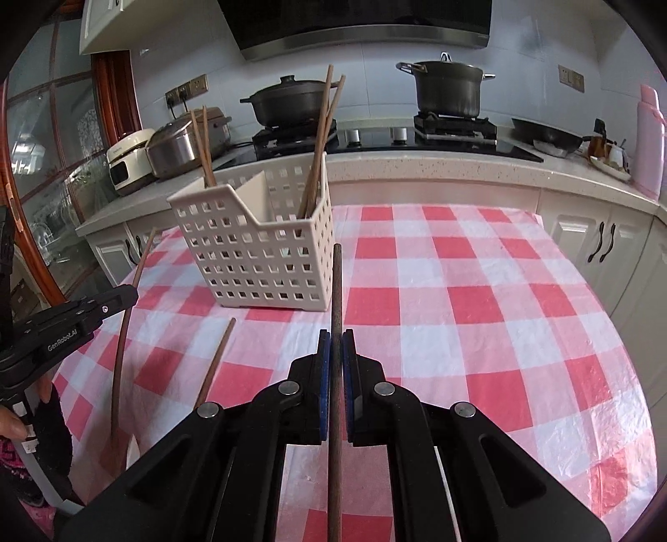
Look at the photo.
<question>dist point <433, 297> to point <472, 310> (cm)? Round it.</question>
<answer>around 5 cm</answer>
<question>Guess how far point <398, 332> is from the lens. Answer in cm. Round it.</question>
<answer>around 24 cm</answer>
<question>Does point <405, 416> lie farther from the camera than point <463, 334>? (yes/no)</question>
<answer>no</answer>
